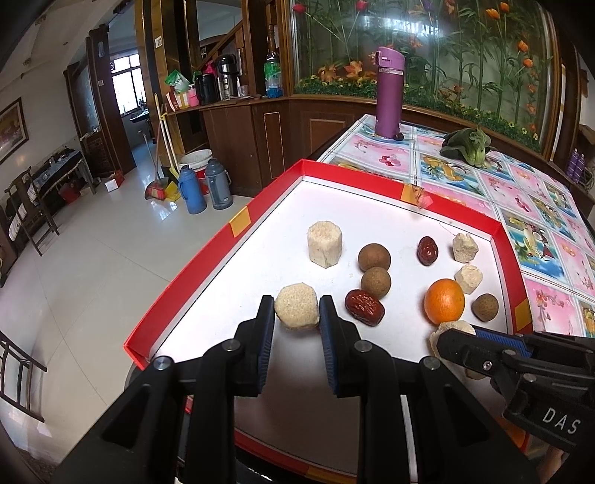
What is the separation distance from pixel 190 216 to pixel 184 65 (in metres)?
1.314

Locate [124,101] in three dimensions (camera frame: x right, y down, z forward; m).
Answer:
(-3.483, -2.937, 2.990)

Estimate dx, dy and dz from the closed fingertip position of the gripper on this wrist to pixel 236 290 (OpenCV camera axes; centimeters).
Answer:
(-4.3, -0.2, 3.2)

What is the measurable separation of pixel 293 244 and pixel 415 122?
1.252 m

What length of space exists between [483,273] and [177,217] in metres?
1.771

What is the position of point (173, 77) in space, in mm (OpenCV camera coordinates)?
(-903, -1240, 1175)

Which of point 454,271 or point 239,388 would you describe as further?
point 454,271

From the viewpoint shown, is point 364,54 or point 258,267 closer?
point 258,267

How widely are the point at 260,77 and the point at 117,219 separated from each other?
171.9 centimetres

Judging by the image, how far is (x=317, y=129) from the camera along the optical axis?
1272 millimetres

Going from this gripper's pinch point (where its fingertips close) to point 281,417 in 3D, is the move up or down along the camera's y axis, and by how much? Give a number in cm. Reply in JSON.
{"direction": "down", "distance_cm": 6.0}

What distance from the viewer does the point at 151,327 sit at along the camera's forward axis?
11.8 cm

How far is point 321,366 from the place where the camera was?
0.121 metres

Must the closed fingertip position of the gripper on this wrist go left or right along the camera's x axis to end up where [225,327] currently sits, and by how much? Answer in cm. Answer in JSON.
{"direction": "left", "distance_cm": 4.6}

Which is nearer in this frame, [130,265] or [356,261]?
[356,261]

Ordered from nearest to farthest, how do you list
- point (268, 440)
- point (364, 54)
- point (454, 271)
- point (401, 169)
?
point (268, 440), point (454, 271), point (401, 169), point (364, 54)

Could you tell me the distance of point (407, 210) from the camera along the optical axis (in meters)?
0.233

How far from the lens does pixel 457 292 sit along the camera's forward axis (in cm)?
12.1

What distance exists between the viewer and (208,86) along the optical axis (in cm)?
118.5

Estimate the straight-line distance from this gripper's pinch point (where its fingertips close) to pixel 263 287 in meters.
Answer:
0.040

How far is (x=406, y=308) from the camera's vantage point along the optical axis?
0.146 metres

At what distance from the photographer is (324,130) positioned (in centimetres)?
126.3

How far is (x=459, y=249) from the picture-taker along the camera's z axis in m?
0.166

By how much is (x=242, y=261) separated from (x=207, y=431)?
14.7cm

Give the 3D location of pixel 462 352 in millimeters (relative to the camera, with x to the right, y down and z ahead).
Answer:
(86, 54, 84)

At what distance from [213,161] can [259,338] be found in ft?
5.057

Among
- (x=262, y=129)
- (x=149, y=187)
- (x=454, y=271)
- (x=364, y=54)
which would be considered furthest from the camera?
(x=149, y=187)
